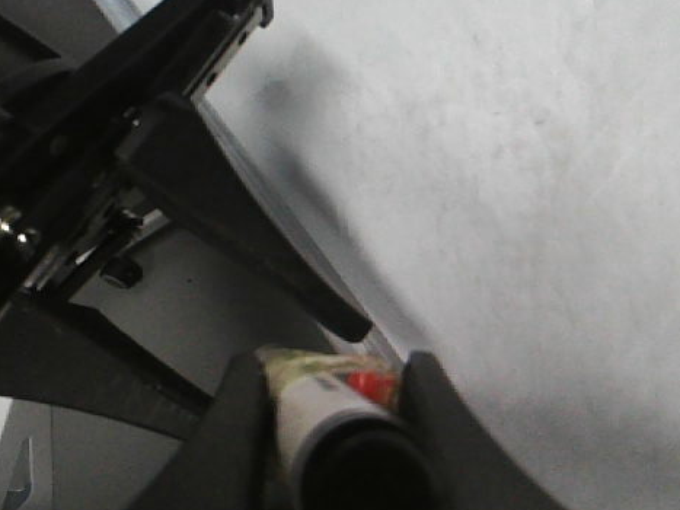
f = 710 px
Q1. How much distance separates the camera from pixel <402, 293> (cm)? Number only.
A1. 24.6

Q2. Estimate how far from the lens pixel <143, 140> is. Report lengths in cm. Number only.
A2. 15.8

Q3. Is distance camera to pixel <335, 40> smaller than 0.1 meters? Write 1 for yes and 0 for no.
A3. 0

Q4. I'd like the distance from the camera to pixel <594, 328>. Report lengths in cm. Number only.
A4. 19.6

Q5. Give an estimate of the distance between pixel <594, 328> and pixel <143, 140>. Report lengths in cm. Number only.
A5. 12.7

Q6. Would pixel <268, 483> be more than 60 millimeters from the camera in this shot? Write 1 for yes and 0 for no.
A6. 1

